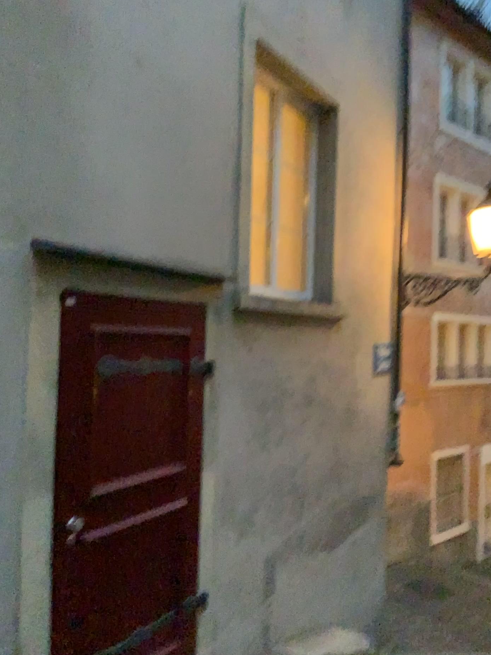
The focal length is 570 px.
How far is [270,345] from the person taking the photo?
3.90 meters

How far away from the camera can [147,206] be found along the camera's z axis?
9.19ft

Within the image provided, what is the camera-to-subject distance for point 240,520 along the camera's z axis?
3701 mm

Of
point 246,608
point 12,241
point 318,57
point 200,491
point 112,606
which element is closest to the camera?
point 12,241

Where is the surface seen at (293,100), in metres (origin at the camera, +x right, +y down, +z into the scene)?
(0.39, -1.82, 4.50)

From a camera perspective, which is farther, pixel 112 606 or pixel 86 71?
pixel 112 606

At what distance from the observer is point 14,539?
7.32 ft

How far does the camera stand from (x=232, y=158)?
11.0 ft

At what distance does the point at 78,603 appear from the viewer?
251cm

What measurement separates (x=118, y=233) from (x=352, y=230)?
101 inches

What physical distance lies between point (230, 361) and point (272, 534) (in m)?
1.40

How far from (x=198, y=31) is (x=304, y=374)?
2374 millimetres

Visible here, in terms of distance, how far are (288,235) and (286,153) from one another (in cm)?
65

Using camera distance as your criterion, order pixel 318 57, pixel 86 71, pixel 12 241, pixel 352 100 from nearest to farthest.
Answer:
pixel 12 241 → pixel 86 71 → pixel 318 57 → pixel 352 100

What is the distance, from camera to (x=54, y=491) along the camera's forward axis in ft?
7.79

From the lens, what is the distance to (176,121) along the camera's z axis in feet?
9.94

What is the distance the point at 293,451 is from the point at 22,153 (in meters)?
2.75

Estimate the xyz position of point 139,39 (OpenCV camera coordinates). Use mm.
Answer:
(-519, -1415, 2751)

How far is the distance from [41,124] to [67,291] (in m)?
0.69

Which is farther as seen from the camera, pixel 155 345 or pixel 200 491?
pixel 200 491

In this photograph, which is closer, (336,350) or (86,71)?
(86,71)

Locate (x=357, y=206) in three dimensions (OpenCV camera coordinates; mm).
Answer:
(932, -1000, 4682)

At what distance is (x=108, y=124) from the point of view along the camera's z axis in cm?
258
